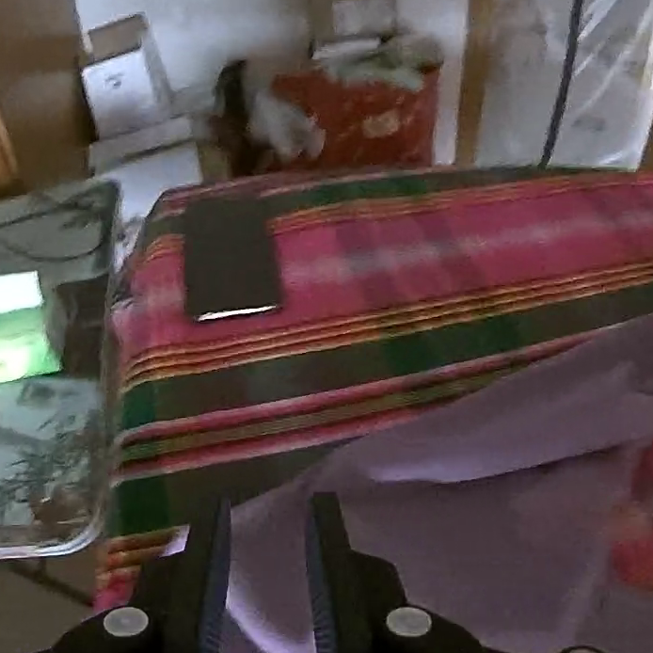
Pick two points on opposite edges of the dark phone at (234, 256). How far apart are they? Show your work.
Actual size ~ 7.9 cm
Edge pixels: (183, 264), (275, 251)
Size in pixels = sqrt((275 - 183)**2 + (264 - 251)**2) = 93 px
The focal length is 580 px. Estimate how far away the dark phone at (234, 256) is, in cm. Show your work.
Distance = focal length * actual size / size in pixels = 580 * 7.9 / 93 = 49.3 cm
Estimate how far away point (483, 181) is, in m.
0.56
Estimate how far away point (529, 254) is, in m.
0.48
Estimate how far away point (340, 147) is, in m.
1.22
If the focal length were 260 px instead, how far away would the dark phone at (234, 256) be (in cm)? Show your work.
Distance = focal length * actual size / size in pixels = 260 * 7.9 / 93 = 22.1 cm
